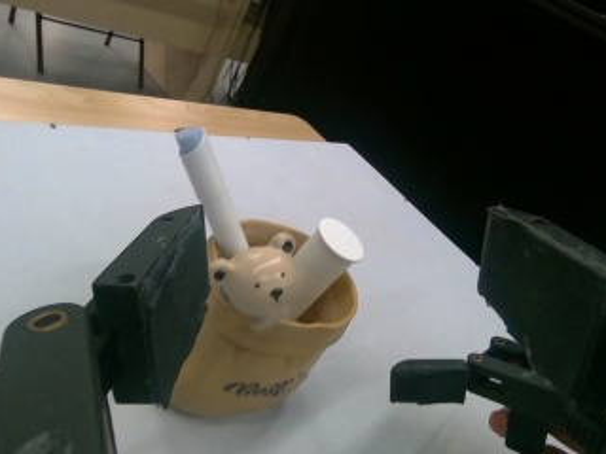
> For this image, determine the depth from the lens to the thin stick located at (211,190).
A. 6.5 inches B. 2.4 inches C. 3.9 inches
A
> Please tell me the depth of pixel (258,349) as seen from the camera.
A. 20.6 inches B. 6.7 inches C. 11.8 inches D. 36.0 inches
B
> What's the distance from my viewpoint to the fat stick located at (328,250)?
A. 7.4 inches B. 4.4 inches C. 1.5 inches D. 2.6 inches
A
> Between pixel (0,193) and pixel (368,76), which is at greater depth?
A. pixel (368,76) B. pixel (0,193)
A
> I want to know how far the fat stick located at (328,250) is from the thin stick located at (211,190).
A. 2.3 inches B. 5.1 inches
A
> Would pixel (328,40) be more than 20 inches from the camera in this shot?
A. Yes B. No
A
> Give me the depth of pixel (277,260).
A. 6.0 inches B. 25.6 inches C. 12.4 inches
A
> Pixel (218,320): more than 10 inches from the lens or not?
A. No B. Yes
A
